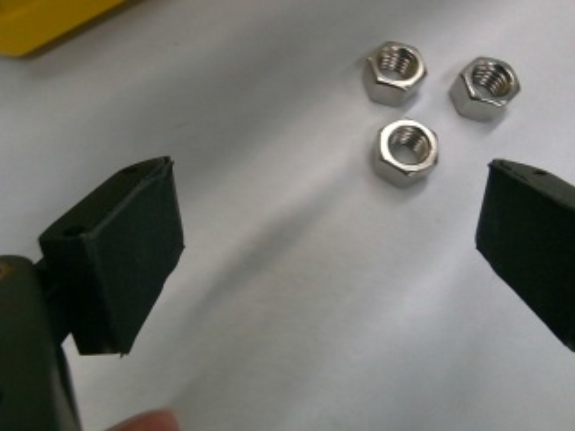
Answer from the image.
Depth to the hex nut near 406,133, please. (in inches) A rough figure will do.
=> 6 inches
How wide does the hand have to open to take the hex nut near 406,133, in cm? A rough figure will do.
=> 2 centimeters
